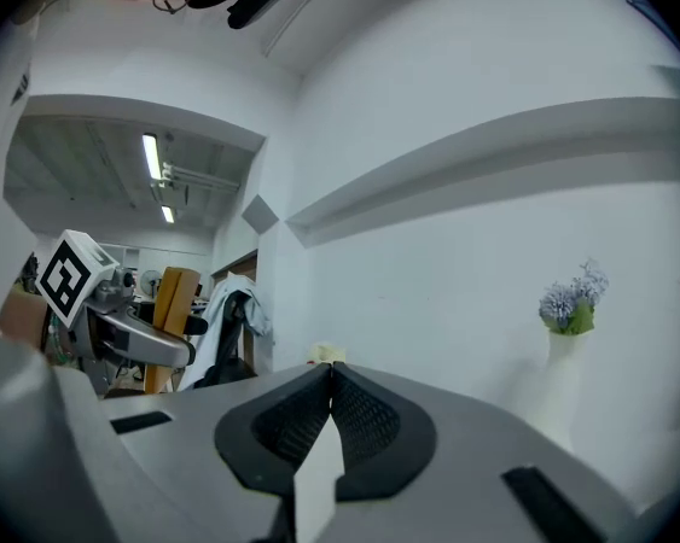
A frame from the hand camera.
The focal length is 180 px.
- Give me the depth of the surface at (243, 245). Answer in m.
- ~2.04 m.
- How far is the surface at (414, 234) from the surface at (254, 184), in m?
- ~1.10 m.
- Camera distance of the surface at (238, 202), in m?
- ~2.70 m.
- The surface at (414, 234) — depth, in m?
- ~0.64 m.
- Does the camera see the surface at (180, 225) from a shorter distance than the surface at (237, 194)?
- No.
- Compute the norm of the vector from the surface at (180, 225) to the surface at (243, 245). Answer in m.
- ~4.47 m.
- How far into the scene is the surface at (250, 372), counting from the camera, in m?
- ~1.18 m.
